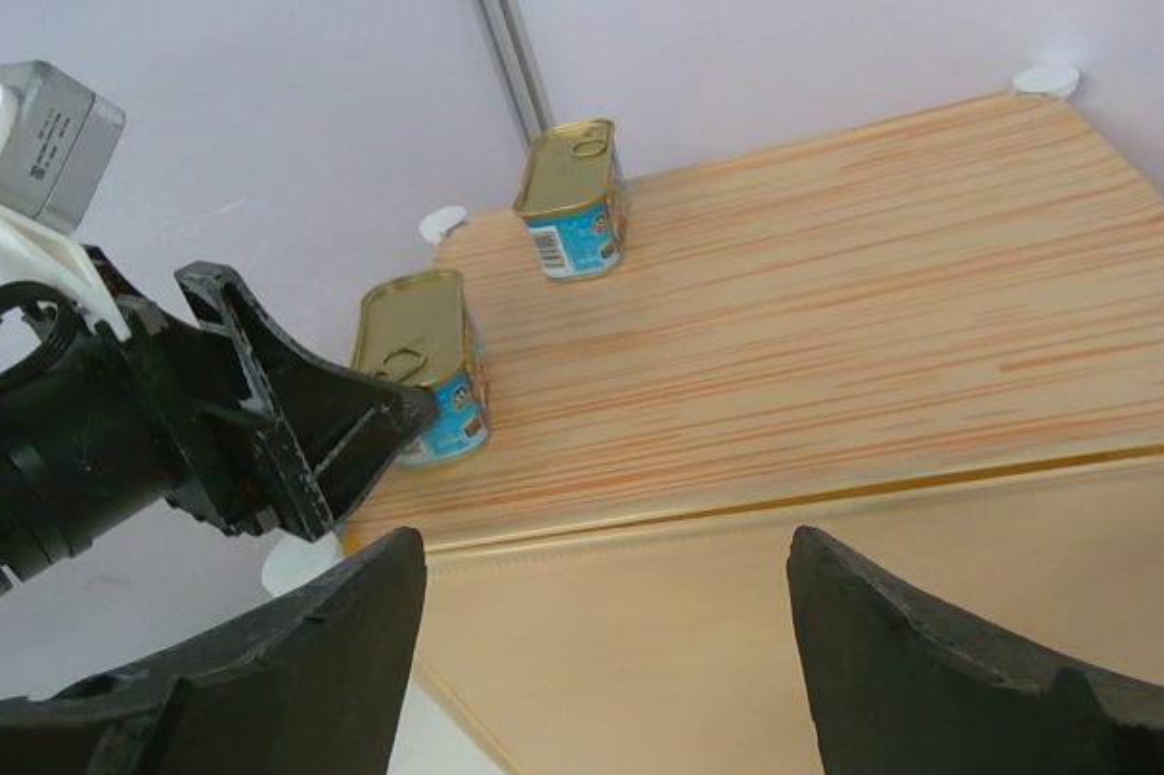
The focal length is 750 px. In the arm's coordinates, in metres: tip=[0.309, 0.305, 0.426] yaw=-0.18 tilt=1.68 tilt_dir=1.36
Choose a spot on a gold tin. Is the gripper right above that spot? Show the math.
Gold tin: at (420, 339)
Going straight down, the gripper lands at: (705, 767)
Gap right in the picture ≈ -0.111 m
Gap up in the picture ≈ 0.198 m
Picture right, in the arm's axes = (cos(yaw), sin(yaw)) = (cos(-0.18), sin(-0.18)) = (0.984, -0.179)
Picture up, in the arm's axes = (-sin(yaw), cos(yaw)) = (0.179, 0.984)
Move = gap right × picture right + gap up × picture up = -0.111 × (0.984, -0.179) + 0.198 × (0.179, 0.984) = (-0.074, 0.215) m
Target = tip + move = (0.309, 0.305) + (-0.074, 0.215) = (0.235, 0.520) m
Length of the move = √((-0.074)² + 0.215²) = 0.227 m
Lined up (within 0.02 m)? 0.227 ≥ 0.02, so no
